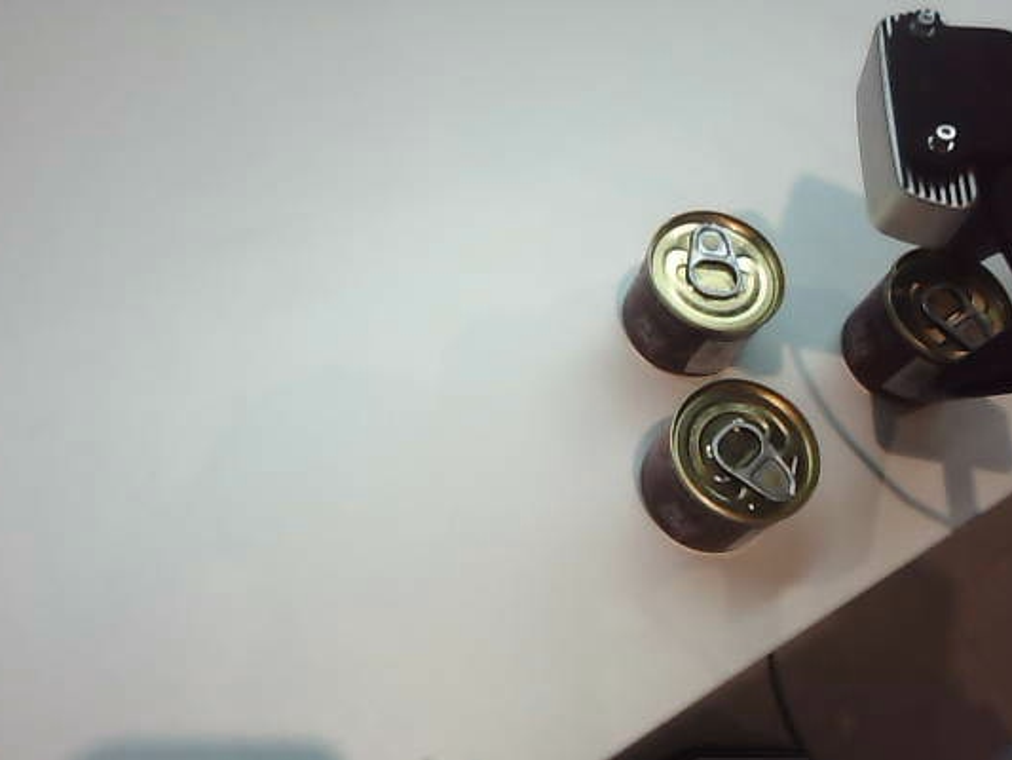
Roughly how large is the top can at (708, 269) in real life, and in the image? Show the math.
True size: about 5.3 cm
Endpoints: (652, 241), (779, 305)
Size in pixels = sqrt((779 - 652)^2 + (305 - 241)^2) = 142 px
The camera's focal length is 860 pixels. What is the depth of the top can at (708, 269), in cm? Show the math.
Depth = focal length * true size / size in pixels = 860 * 5.3 / 142 = 32.1 cm
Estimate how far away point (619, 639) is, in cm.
29.8
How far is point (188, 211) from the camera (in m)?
0.330
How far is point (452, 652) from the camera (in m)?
0.286
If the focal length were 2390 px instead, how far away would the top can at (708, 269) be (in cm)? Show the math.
Depth = focal length * true size / size in pixels = 2390 * 5.3 / 142 = 89.2 cm
